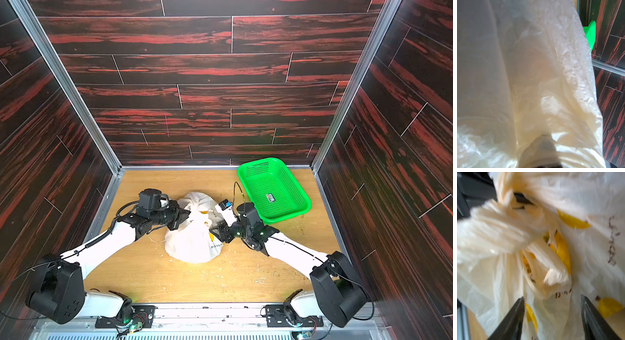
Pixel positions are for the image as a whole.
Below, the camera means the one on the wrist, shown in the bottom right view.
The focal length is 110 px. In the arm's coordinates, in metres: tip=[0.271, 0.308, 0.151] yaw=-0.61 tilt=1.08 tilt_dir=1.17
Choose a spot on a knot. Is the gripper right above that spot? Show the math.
Knot: at (498, 231)
Going straight down, the gripper lands at: (578, 311)
Error right in the image: about -0.011 m
Error up in the image: about 0.031 m
Image right, in the arm's axes = (cos(yaw), sin(yaw)) = (cos(-0.61), sin(-0.61)) = (0.820, -0.573)
Image up, in the arm's axes = (-sin(yaw), cos(yaw)) = (0.573, 0.820)
Move = error right * image right + error up * image up = -0.011 * (0.820, -0.573) + 0.031 * (0.573, 0.820) = (0.009, 0.032) m
New position = tip + move = (0.271, 0.308) + (0.009, 0.032) = (0.280, 0.340) m
Distance to move = sqrt(0.009^2 + 0.032^2) = 0.033 m
Lined up (within 0.02 m)? 0.033 >= 0.02, so no
